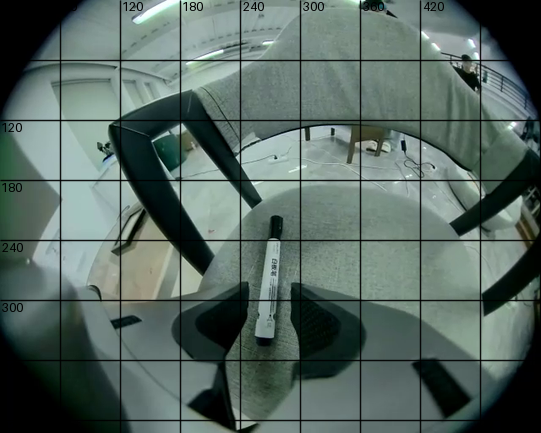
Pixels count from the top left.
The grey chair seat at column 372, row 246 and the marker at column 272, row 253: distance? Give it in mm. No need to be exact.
125
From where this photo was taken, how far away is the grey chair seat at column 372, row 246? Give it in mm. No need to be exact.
133
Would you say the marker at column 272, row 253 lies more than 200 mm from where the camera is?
no
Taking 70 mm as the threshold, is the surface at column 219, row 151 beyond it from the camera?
yes
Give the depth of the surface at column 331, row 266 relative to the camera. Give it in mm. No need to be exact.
130
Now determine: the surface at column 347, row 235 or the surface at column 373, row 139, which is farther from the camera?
surface at column 373, row 139
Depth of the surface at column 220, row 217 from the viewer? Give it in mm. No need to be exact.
899
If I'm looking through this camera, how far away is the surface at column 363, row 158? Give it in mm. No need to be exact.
1015
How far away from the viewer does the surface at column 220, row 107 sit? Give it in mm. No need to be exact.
133
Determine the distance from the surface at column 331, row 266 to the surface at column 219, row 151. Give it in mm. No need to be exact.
211
